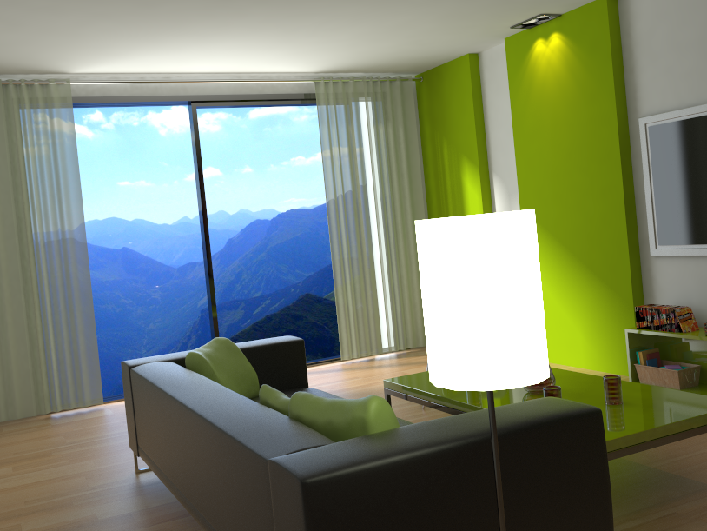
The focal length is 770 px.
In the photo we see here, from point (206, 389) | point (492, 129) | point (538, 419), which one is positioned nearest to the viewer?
point (538, 419)

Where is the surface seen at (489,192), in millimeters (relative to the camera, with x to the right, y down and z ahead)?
(1193, -643, 6807)

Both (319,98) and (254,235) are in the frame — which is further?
(254,235)

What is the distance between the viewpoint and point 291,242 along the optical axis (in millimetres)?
12998

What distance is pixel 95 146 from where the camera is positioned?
12074mm

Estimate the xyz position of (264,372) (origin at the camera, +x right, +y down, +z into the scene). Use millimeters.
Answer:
(-503, 602, 4344)

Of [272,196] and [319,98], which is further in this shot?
[272,196]

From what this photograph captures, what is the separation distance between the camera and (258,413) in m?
2.67

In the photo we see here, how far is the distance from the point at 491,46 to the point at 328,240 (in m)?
6.82

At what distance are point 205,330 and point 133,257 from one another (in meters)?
1.70

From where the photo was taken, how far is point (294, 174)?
510 inches

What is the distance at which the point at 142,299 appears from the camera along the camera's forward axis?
12.4 metres

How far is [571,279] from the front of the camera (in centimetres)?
590

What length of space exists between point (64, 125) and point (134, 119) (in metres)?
6.68

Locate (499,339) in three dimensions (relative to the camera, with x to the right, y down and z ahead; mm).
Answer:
(327, 165, 1741)

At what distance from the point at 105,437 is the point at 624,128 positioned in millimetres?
4096

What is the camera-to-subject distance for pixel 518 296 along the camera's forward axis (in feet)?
5.75

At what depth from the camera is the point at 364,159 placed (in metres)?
7.12

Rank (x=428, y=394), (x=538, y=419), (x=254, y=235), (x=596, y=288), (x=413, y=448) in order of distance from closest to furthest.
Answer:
(x=413, y=448) → (x=538, y=419) → (x=428, y=394) → (x=596, y=288) → (x=254, y=235)

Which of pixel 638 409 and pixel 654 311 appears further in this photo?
pixel 654 311

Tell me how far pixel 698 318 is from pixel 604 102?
1587 millimetres

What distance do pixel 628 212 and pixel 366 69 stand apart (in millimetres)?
2753

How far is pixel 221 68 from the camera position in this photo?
6275 millimetres
